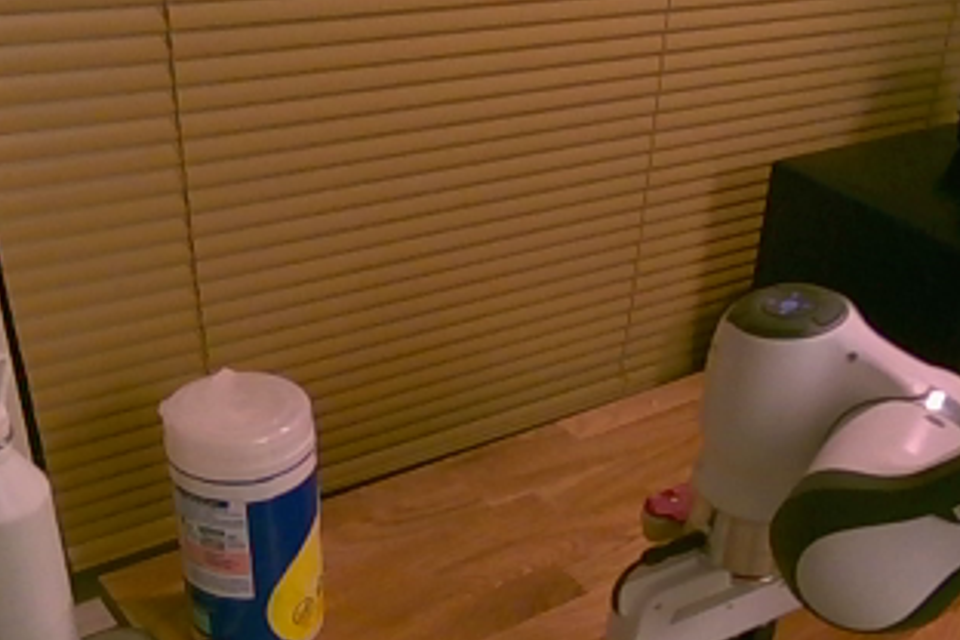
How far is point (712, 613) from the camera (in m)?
0.821
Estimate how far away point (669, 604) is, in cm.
79.0
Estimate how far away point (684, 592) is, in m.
0.790
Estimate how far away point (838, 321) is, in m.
0.693
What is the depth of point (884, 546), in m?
0.623
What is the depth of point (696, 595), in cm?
80.0
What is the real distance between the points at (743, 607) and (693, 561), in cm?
6.2
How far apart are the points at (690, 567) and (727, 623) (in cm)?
6.5
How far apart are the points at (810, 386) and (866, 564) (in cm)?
11.9
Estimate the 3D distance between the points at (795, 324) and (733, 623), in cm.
23.7
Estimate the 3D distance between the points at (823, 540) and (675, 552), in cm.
16.2
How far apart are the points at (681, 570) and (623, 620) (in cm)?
5.4
